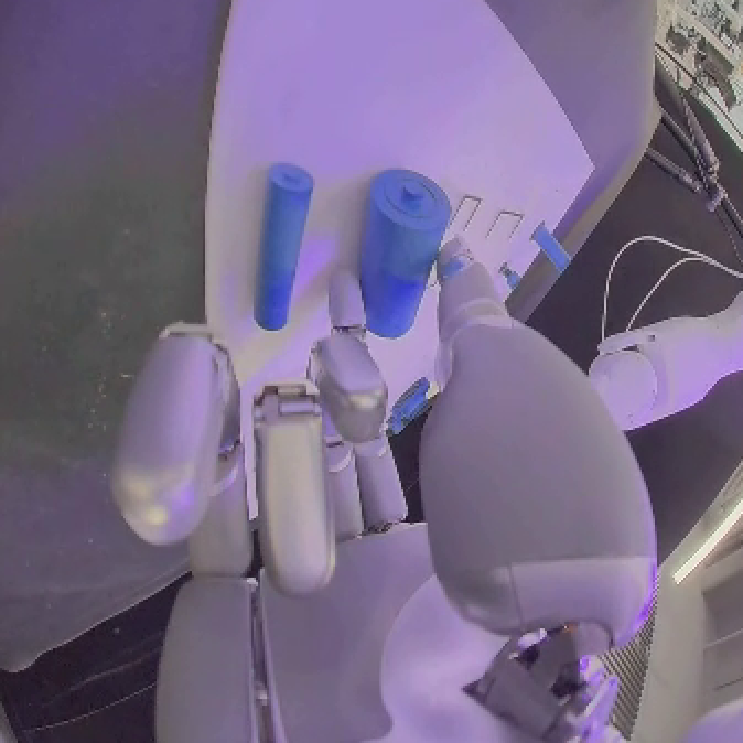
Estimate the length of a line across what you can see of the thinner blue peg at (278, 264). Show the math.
Actual size ≈ 4.9 cm
Edges: (269, 330), (292, 166)
Size in pixels = √((292 - 269)² + (330 - 166)²) = 166 px
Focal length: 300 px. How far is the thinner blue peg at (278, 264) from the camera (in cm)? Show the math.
Distance = focal length · actual size / size in pixels = 300 · 4.9 / 166 = 8.9 cm
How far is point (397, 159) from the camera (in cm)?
11.4
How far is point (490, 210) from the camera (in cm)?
16.5
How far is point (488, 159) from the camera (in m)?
0.156
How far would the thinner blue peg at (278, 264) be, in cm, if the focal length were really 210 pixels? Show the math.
Distance = focal length · actual size / size in pixels = 210 · 4.9 / 166 = 6.2 cm
